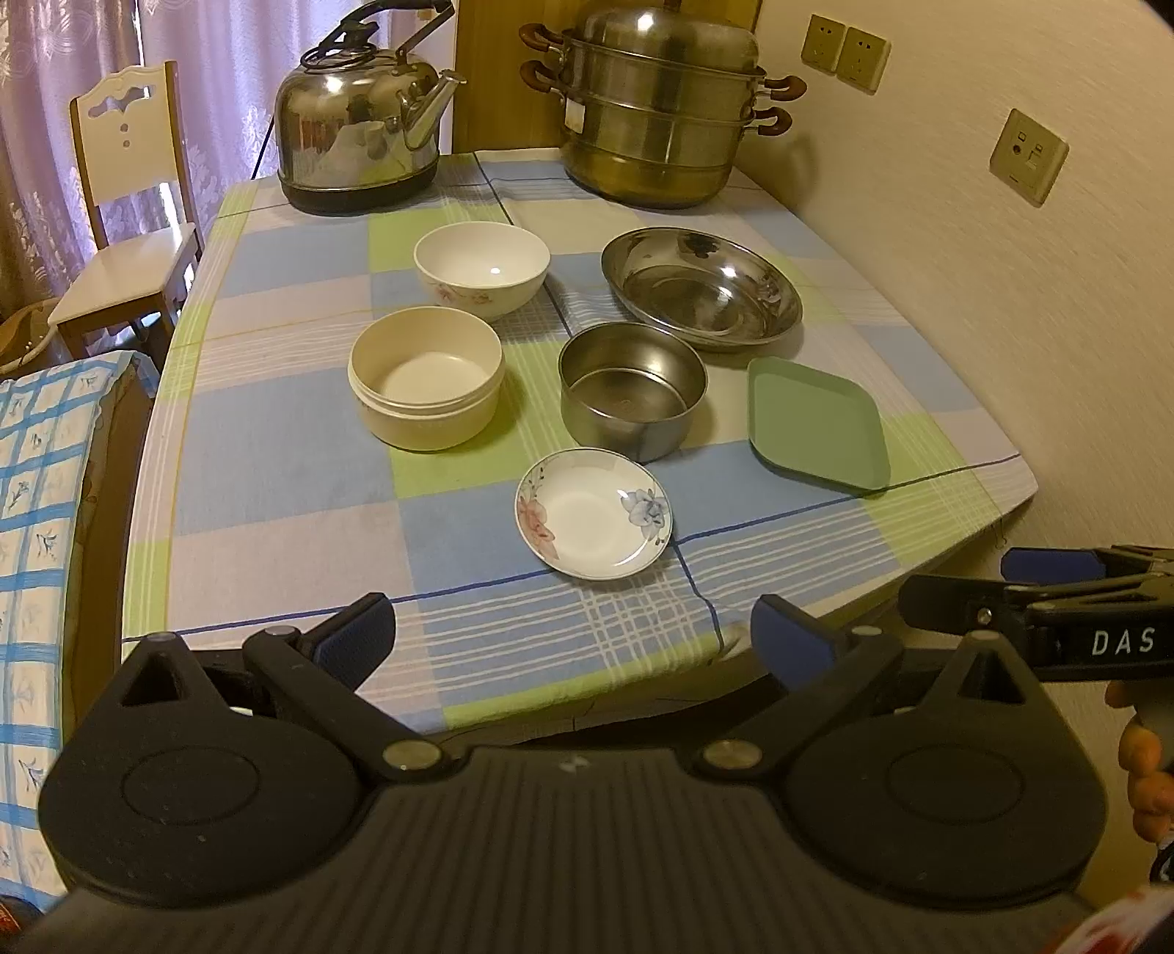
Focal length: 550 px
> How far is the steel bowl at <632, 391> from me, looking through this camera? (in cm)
around 44.8 centimetres
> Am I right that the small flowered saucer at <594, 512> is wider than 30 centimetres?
no
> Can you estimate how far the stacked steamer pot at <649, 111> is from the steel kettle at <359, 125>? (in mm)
around 346 millimetres
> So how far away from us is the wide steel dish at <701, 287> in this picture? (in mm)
around 560 millimetres
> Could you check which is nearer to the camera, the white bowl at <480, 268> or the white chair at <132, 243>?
the white bowl
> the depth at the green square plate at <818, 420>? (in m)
around 0.456 metres
